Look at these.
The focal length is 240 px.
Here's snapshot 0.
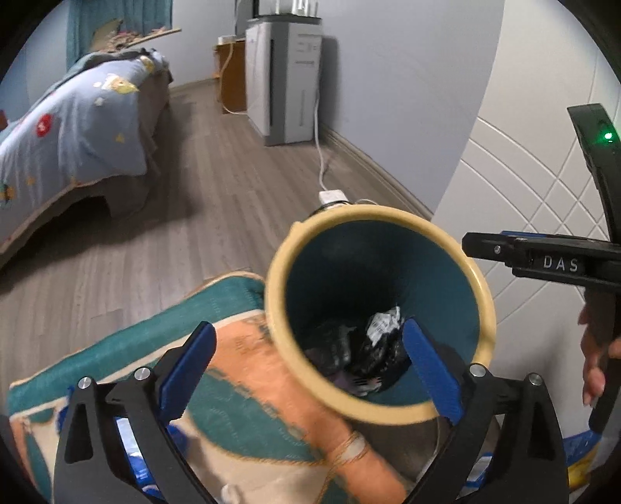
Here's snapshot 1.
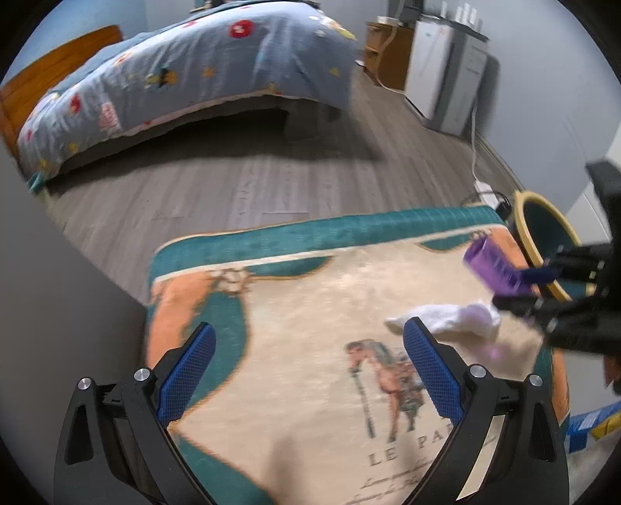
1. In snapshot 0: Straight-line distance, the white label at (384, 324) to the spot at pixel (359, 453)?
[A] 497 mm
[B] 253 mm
[B]
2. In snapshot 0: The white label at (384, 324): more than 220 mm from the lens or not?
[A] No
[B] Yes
[B]
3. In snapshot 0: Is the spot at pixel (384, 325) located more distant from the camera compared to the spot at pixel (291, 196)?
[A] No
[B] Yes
[A]
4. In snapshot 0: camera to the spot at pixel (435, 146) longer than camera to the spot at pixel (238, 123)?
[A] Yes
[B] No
[B]
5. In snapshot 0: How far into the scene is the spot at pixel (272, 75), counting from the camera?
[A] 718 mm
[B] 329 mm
[A]
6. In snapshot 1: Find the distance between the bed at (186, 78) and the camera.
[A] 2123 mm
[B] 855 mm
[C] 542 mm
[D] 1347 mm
[C]
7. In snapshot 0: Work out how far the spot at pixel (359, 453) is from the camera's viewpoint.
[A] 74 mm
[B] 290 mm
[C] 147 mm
[C]
